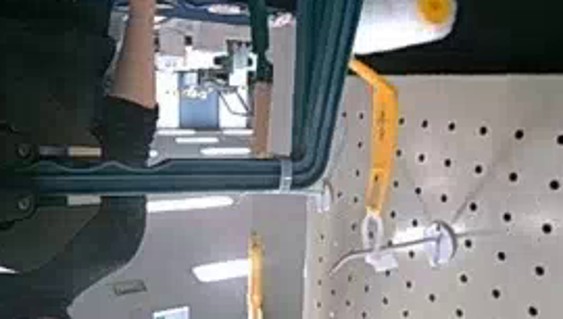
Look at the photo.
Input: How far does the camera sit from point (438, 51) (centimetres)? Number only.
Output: 39.3
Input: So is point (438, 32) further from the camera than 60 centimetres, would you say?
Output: No
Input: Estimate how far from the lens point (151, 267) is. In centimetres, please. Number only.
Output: 354.7
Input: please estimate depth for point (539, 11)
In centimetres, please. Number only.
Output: 31.1
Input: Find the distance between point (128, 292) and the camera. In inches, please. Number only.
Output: 135.0
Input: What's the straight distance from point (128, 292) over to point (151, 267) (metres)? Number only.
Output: 0.251
